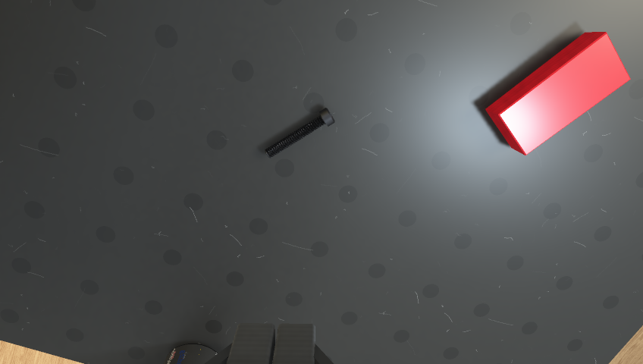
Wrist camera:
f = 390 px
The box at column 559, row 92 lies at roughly 26.6 cm from the camera.
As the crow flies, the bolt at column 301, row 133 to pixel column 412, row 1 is 11.5 cm.
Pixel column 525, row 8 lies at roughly 26.7 cm from the camera.
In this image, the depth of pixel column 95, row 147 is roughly 28.5 cm.
